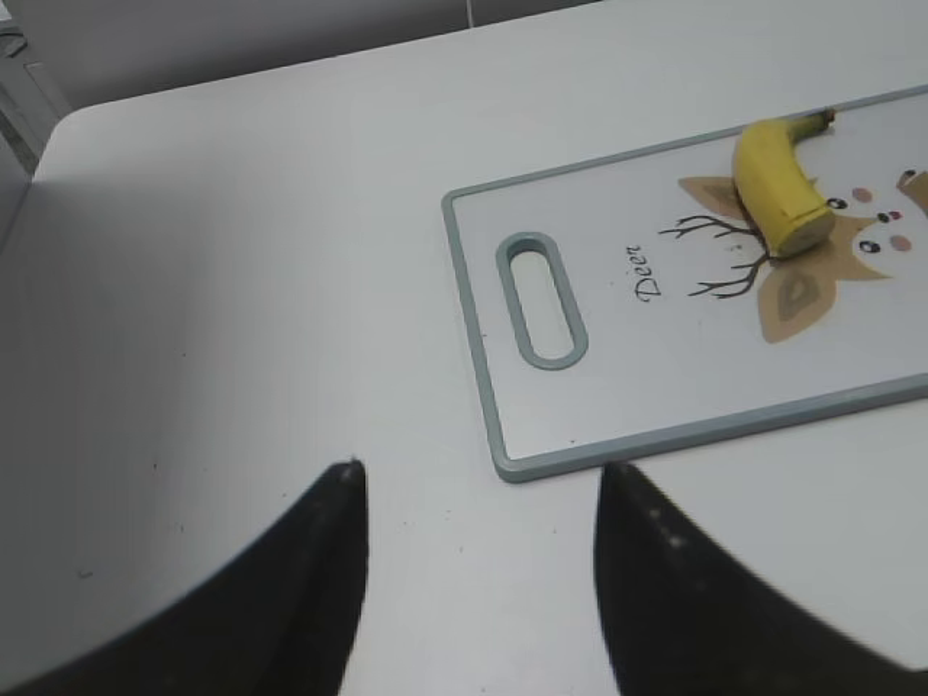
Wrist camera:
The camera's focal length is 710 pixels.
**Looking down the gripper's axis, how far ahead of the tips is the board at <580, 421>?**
0.230 m

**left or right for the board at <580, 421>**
right

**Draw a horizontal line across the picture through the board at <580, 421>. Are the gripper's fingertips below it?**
yes

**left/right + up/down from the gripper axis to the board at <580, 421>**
right: 0.055 m; down: 0.104 m

